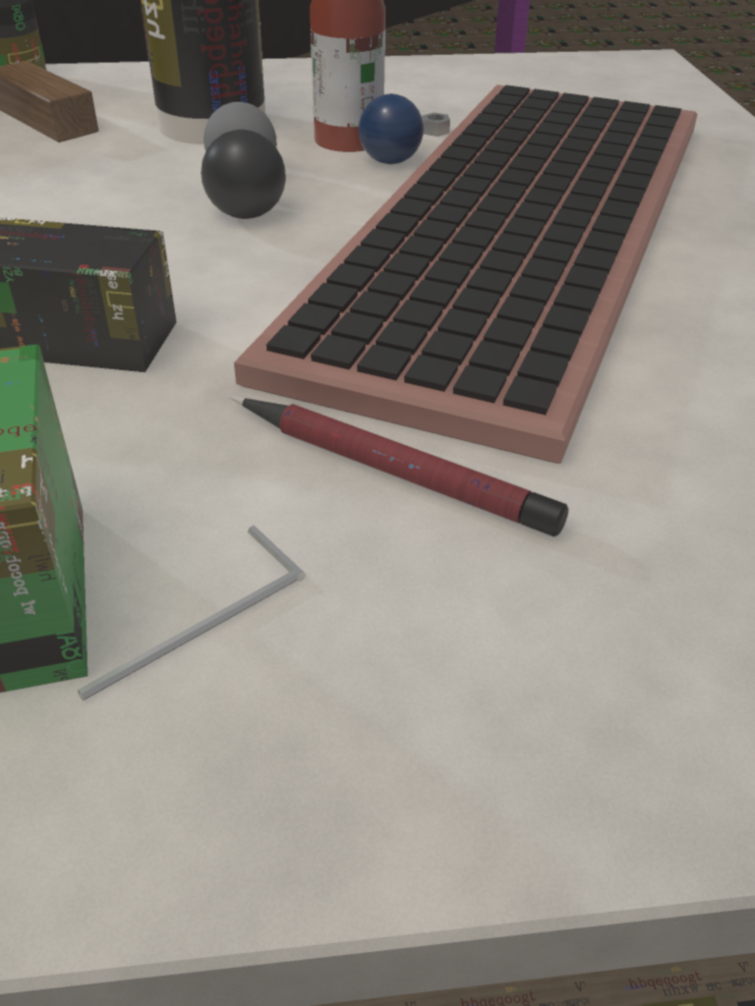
To fit around the ball at x=390, y=129, the fingers should spread 3.6 centimetres.
From the camera's viewpoint, the closer of the ball at x=390, y=129 and the hex key at x=205, y=623 is the hex key.
